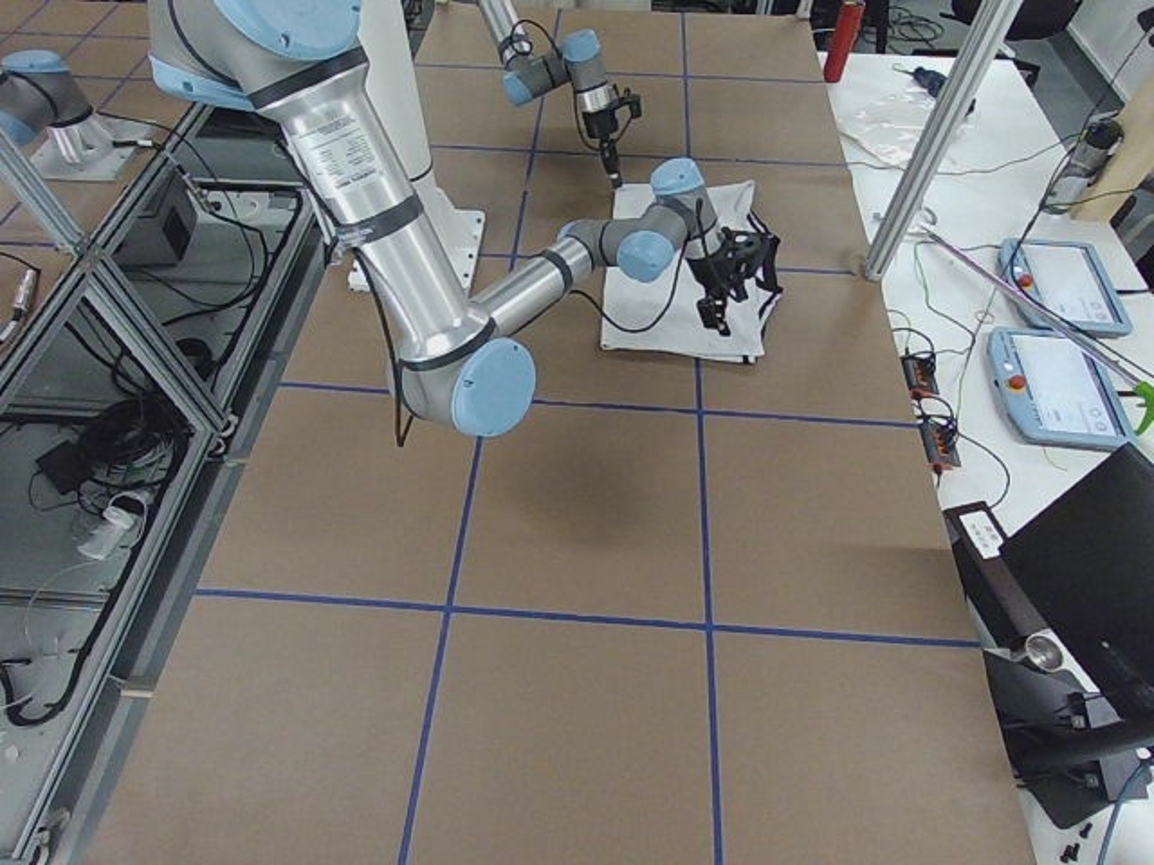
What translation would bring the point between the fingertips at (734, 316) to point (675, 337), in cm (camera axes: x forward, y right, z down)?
9.4, -9.6, 2.8
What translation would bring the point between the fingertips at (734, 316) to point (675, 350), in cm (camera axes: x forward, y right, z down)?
8.1, -9.8, 5.5
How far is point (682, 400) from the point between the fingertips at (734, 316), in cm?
18.3
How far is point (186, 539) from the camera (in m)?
2.017
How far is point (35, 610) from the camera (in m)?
1.756
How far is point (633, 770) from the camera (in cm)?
89.6
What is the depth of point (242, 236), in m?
2.589
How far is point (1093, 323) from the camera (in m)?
1.464
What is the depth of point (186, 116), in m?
1.873
